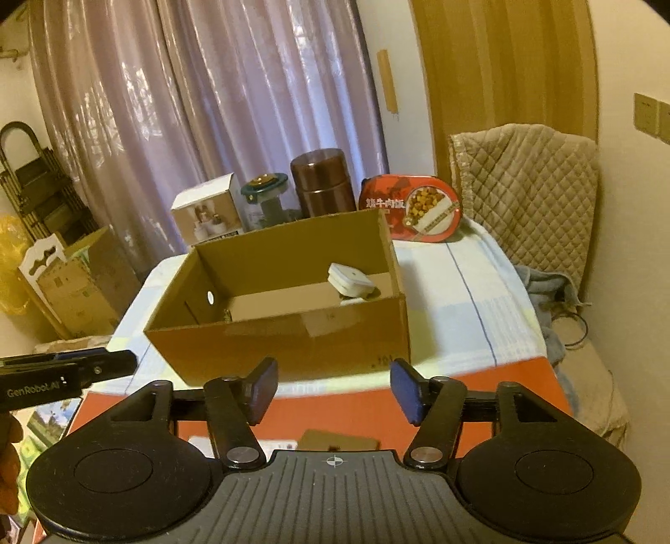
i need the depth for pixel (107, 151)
125.6 cm

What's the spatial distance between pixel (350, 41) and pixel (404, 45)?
69.0 cm

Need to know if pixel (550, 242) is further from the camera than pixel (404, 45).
Yes

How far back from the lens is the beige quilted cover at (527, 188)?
58.0 cm

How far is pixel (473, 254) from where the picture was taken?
53.1 cm

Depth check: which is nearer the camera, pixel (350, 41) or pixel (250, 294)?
Pixel (250, 294)

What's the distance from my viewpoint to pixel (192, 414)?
8.4 cm

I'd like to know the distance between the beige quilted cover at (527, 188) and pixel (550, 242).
16.6 cm

